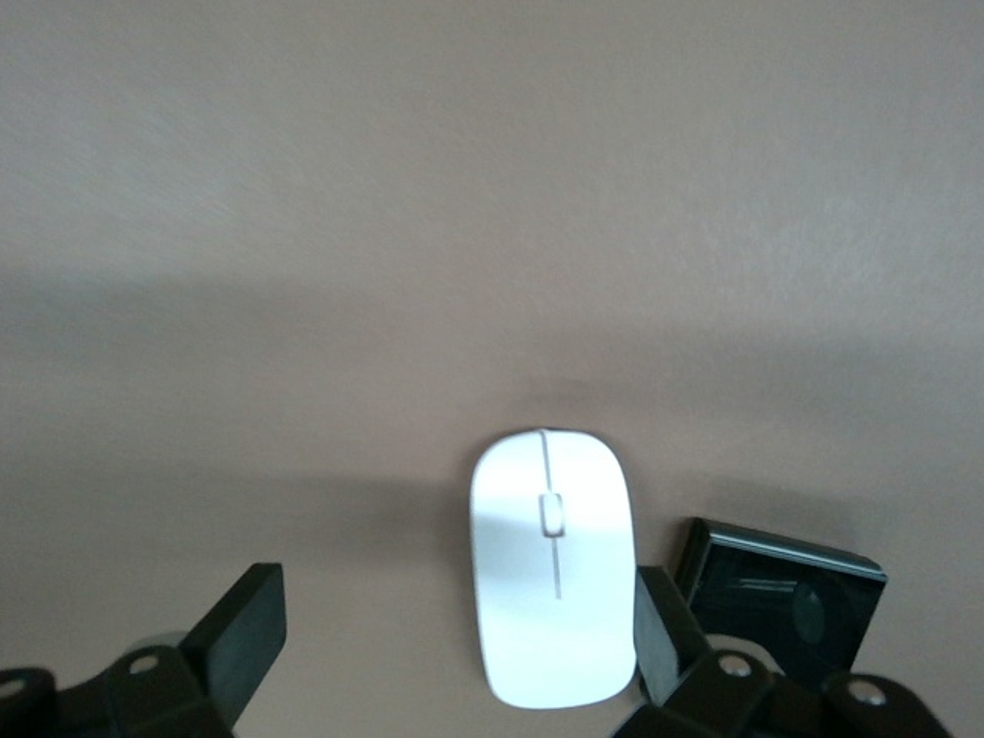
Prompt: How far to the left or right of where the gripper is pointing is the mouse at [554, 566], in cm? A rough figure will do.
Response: 3 cm to the right, more or less.

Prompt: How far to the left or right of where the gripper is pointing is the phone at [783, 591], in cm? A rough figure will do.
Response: 12 cm to the right, more or less.

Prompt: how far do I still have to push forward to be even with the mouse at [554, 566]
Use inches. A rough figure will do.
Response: 2 in along the approach axis.

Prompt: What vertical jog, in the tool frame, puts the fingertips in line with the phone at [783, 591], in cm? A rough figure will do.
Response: Go 3 cm down.

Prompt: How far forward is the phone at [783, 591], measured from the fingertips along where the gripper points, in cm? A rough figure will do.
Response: About 6 cm.

